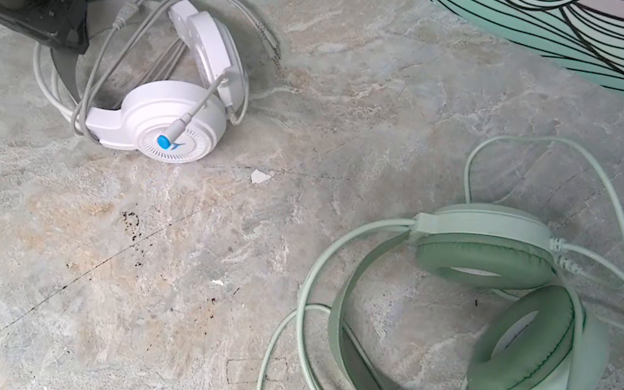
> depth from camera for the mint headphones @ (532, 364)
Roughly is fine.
306 millimetres.
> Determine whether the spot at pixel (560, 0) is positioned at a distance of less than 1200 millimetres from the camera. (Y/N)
Y.
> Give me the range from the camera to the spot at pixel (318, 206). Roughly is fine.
421 millimetres.
